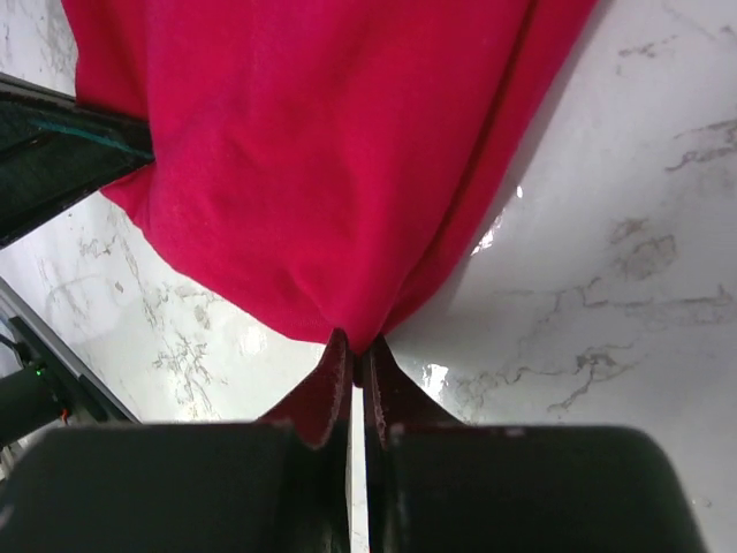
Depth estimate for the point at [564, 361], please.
11cm
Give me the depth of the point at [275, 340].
19cm
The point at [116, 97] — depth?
17cm
